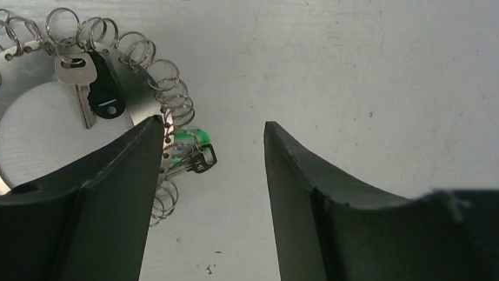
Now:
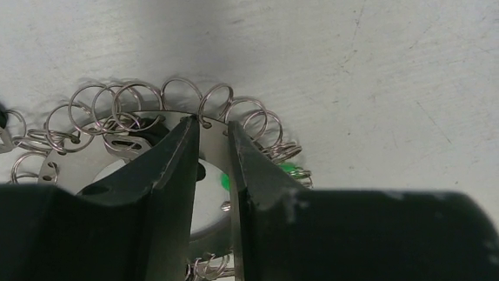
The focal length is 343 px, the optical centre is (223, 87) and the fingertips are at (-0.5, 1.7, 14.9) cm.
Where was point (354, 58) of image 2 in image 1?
[254, 44]
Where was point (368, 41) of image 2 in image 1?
[262, 33]
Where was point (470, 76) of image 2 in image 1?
[322, 75]
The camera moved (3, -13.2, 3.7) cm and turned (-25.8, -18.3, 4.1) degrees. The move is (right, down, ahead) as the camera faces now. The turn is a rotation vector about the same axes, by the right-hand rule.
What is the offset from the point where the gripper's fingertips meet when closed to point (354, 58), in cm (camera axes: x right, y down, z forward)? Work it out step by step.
In image 1: (254, 44)
Lens distortion: small
With the camera's turn undone = (254, 44) rotated by (25.8, 18.3, -4.1) degrees = (381, -158)
Parallax in y = -158 − 58 = -216 px
Pixels from centre = -158 − 87 = -245 px
Depth = (focal length × move down − pixels from centre × move ahead) / parallax = (343 × (-13.2) − (-245) × 3.7) / (-216) = (-4527.6 − (-906.5)) / (-216) = -3621.1 / (-216) = 16.8 cm
Right of the camera = (x − centre x) × depth / focal length = (354 − 223) × 16.8 / 343 = 6.4 cm
Down from the camera = (y − centre y) × depth / focal length = (58 − 87) × 16.8 / 343 = -1.4 cm
Offset = (right, down, depth) − fingertips = (6.4, -1.4, 16.8) − (-0.5, 1.7, 14.9) = (6.9, -3.1, 1.9) cm
Would the fingertips close on that exact spot? no
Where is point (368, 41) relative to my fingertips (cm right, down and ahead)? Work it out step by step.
In image 1: (262, 33)
Lens distortion: small
With the camera's turn undone = (262, 33) rotated by (25.8, 18.3, -4.1) degrees = (394, -178)
Parallax in y = -178 − 41 = -219 px
Pixels from centre = -178 − 87 = -265 px
Depth = (focal length × move down − pixels from centre × move ahead) / parallax = (343 × (-13.2) − (-265) × 3.7) / (-219) = (-4527.6 − (-980.5)) / (-219) = -3547.1 / (-219) = 16.2 cm
Right of the camera = (x − centre x) × depth / focal length = (368 − 223) × 16.2 / 343 = 6.8 cm
Down from the camera = (y − centre y) × depth / focal length = (41 − 87) × 16.2 / 343 = -2.2 cm
Offset = (right, down, depth) − fingertips = (6.8, -2.2, 16.2) − (-0.5, 1.7, 14.9) = (7.3, -3.9, 1.3) cm
Would the fingertips close on that exact spot? no
